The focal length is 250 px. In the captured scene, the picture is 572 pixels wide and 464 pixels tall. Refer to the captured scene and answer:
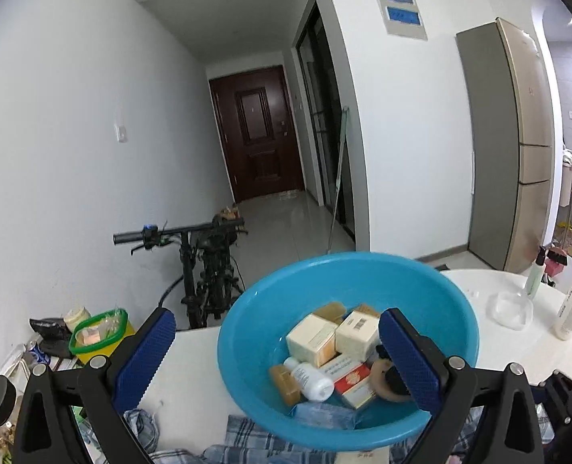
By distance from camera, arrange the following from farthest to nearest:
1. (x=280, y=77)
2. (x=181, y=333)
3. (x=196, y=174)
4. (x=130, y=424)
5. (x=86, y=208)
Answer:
(x=280, y=77) → (x=196, y=174) → (x=86, y=208) → (x=181, y=333) → (x=130, y=424)

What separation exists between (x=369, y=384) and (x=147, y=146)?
1543mm

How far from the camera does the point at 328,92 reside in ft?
6.94

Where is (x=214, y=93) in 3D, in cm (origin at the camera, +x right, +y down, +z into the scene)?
(-113.0, -225.6, 343.5)

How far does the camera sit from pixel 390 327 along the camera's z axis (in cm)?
9.7

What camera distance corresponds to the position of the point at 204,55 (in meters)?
2.78

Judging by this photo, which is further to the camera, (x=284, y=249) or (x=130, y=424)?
(x=284, y=249)

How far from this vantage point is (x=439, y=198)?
58.95 inches

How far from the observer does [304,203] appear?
11.866 ft

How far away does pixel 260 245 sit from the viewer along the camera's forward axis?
2562mm

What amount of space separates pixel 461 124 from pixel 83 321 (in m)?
2.13

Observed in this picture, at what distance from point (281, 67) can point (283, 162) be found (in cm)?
165.5

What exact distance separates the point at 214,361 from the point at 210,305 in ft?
3.13

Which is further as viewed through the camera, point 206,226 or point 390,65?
point 390,65

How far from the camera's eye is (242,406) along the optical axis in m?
0.20

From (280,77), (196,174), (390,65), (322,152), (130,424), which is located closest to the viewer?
(130,424)

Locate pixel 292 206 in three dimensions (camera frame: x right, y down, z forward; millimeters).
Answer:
(100, -370, 3576)

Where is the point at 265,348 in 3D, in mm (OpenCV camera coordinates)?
(-30, 180, 349)

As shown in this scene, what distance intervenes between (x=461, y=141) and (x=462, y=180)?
28.8cm

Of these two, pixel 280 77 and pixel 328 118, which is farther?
pixel 280 77

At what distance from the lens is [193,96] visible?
2402mm

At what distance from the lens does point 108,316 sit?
345 millimetres

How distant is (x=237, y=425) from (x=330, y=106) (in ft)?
8.18
